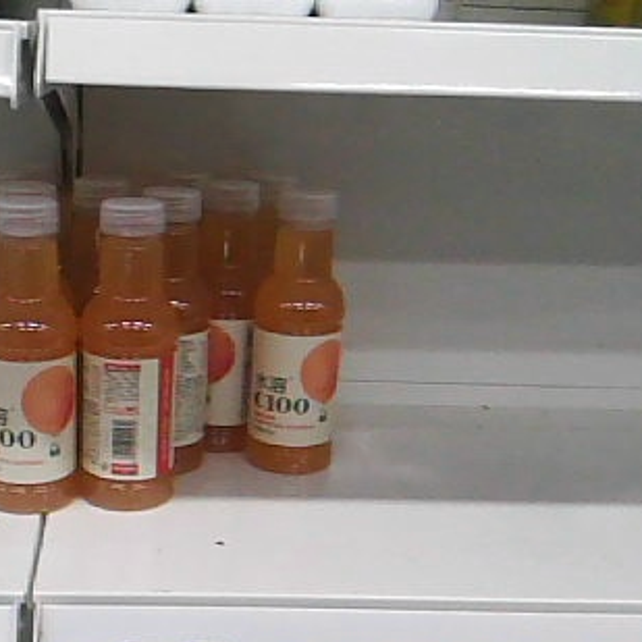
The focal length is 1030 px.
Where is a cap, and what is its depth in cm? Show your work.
Location: (125, 217)
Endpoints: (100, 217), (163, 217)
Span in the image = 163 − 100 = 63 px
True span ≈ 3.7 cm
Depth = focal length × true span / span in the image = 1030 × 3.7 / 63 = 60.5 cm
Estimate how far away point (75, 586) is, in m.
0.581
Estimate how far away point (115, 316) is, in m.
0.631
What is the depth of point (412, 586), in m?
0.595
